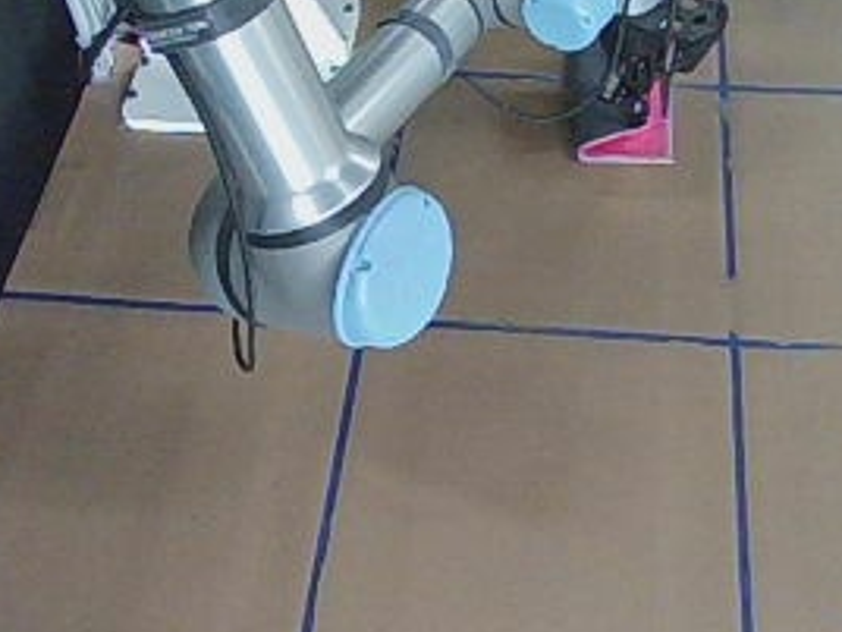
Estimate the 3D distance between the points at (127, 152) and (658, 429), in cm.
72.5
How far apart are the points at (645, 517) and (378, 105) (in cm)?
45.8
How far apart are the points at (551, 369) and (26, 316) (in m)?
0.570
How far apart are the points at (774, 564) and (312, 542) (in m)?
0.436
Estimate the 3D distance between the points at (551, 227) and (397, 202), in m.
0.545
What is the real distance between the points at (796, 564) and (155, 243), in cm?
77.8
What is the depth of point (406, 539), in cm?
110.2
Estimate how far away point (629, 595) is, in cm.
106.8
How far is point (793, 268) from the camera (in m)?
1.296
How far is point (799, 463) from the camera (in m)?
1.151
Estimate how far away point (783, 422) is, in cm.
118.2
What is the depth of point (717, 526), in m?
1.113
